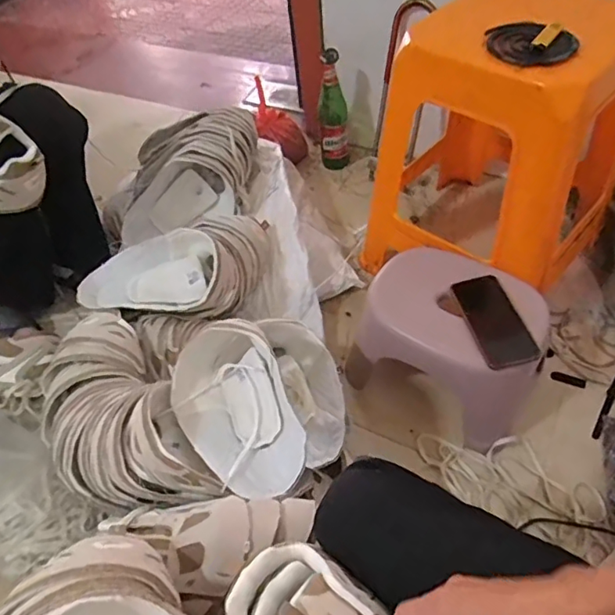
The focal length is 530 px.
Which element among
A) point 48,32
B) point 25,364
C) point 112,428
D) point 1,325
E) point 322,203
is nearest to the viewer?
point 112,428

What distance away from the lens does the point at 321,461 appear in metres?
0.693

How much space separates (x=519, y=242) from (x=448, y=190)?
492 mm

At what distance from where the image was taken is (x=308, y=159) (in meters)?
1.414

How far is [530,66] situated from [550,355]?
523 millimetres

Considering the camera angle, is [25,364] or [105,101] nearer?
[25,364]

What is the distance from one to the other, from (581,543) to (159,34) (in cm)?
229.0

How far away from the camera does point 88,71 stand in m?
2.153

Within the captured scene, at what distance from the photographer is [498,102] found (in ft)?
2.354

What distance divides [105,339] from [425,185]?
871mm

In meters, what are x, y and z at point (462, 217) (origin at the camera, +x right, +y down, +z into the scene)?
(0.378, -0.220, 1.281)

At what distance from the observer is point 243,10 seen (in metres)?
2.254

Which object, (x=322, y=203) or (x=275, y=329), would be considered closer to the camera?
(x=275, y=329)

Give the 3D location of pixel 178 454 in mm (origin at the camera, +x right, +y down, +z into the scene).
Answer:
(-171, 195, 699)

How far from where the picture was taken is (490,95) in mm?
723

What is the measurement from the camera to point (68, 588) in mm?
434

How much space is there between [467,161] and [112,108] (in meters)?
1.166

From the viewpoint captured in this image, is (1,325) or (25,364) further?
(1,325)

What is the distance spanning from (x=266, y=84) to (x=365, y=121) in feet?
1.495

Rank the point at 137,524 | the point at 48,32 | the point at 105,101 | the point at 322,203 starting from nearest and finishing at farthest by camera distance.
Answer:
the point at 137,524 < the point at 322,203 < the point at 105,101 < the point at 48,32

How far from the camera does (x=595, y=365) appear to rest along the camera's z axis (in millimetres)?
965

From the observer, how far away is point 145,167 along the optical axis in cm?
113.1

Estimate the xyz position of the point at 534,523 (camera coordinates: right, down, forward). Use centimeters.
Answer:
(34.0, 32.4, 78.9)
